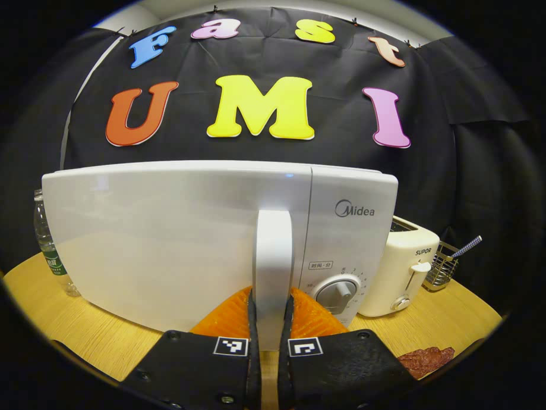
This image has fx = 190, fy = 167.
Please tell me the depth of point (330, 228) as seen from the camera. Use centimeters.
12.4
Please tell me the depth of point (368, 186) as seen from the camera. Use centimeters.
11.8
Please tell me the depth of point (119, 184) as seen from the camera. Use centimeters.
11.0
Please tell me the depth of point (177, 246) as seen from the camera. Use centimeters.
12.3
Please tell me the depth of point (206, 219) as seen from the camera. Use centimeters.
11.8
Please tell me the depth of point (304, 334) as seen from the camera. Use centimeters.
7.6
